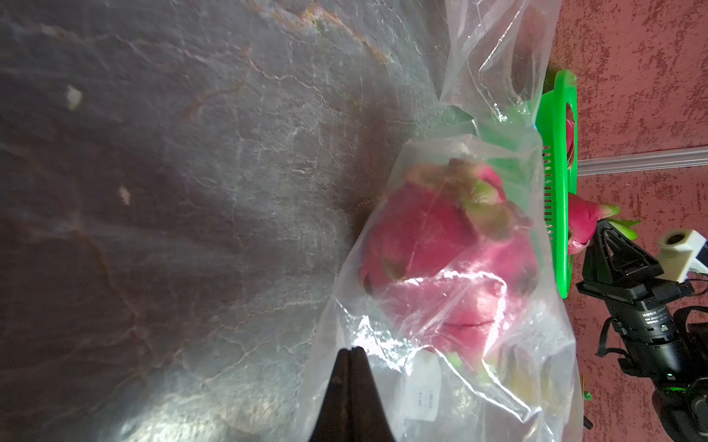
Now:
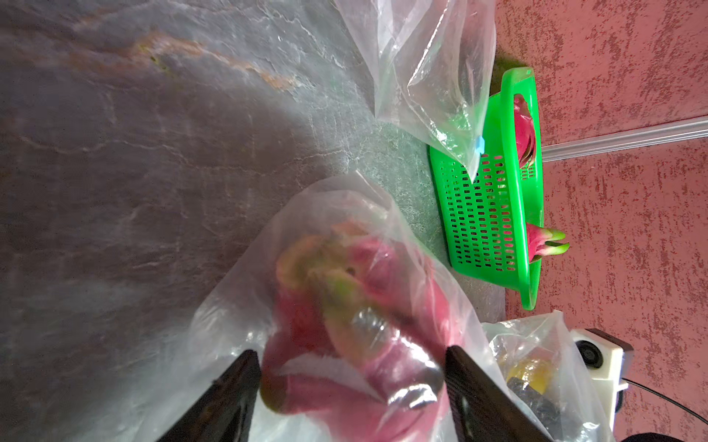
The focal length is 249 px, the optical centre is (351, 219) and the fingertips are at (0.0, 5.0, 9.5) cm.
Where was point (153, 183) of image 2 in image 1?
[306, 112]
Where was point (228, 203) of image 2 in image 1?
[344, 142]
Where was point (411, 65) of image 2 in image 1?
[484, 53]
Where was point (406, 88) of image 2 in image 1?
[477, 73]
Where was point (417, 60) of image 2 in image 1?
[490, 49]
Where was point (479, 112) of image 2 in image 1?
[534, 104]
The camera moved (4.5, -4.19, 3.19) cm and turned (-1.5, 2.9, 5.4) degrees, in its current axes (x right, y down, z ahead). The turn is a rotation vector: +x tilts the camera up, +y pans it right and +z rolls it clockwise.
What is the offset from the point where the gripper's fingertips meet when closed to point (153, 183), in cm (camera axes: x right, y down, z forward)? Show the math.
In image 1: (306, 112)
Lens distortion: small
Corrected for the turn = (306, 112) rotated by (1.5, -2.9, -5.4) degrees = (282, 108)
Shift in x = 282 - 153 = 129 px
Pixels from centre = 282 - 351 = -69 px
Depth = (focal length * move right - pixels from centre * move ahead) / shift = (249 * 4.5 - (-69) * 3.19) / 129 = (1120.5 - (-220.11)) / 129 = 1340.61 / 129 = 10.4 cm
Right of the camera = (x - centre x) * depth / focal length = (153 - 351) * 10.4 / 249 = -8.3 cm
Down from the camera = (y - centre y) * depth / focal length = (183 - 219) * 10.4 / 249 = -1.5 cm
From the fingertips = (right, down, depth) - fingertips = (-8.3, -1.5, 10.4) - (0.0, 5.0, 9.5) = (-8.3, -6.5, 0.9) cm
Between the fingers? no
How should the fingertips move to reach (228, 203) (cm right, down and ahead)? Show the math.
In image 1: (344, 142)
Lens distortion: small
Corrected for the turn = (344, 142) rotated by (1.5, -2.9, -5.4) degrees = (324, 136)
Shift in x = 324 - 228 = 96 px
Pixels from centre = 324 - 351 = -27 px
Depth = (focal length * move right - pixels from centre * move ahead) / shift = (249 * 4.5 - (-27) * 3.19) / 96 = (1120.5 - (-86.13)) / 96 = 1206.63 / 96 = 12.6 cm
Right of the camera = (x - centre x) * depth / focal length = (228 - 351) * 12.6 / 249 = -6.2 cm
Down from the camera = (y - centre y) * depth / focal length = (203 - 219) * 12.6 / 249 = -0.8 cm
From the fingertips = (right, down, depth) - fingertips = (-6.2, -0.8, 12.6) - (0.0, 5.0, 9.5) = (-6.2, -5.8, 3.1) cm
Between the fingers? no
